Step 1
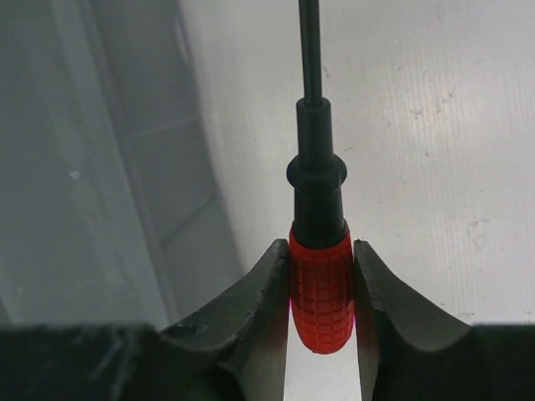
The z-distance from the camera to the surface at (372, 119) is 351 mm.
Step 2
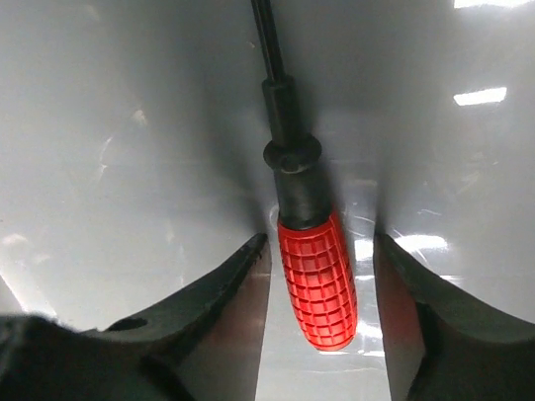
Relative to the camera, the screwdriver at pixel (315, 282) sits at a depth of 139 mm.
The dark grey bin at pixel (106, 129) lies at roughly 137 mm from the camera.
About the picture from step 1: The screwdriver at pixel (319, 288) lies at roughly 132 mm from the camera.
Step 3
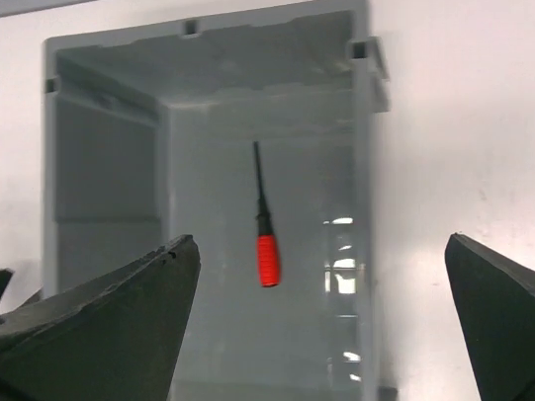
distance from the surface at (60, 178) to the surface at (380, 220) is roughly 309 mm
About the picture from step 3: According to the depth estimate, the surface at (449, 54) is 433 mm from the camera.
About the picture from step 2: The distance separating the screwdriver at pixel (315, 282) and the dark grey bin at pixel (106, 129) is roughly 81 mm.
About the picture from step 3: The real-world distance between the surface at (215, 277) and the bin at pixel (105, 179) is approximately 164 mm.
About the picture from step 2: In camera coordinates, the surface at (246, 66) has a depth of 117 mm.
